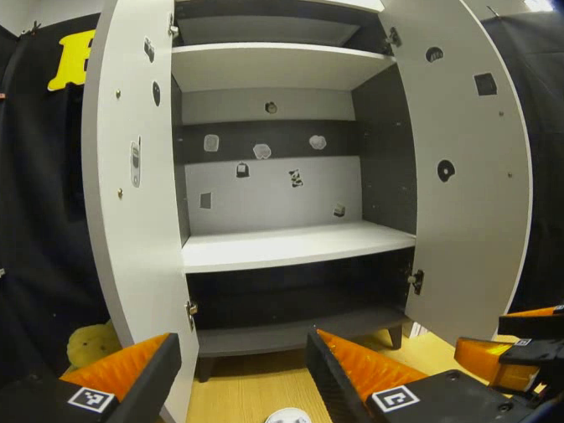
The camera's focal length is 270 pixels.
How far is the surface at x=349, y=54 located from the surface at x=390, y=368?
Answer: Roughly 61 centimetres.
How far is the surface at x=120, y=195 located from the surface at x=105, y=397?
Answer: Roughly 18 centimetres.
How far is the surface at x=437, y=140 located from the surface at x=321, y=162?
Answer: Roughly 38 centimetres.
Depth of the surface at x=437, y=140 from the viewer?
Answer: Approximately 42 centimetres.
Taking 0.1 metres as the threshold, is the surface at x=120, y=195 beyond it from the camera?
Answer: Yes
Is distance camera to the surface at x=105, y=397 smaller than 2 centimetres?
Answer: No
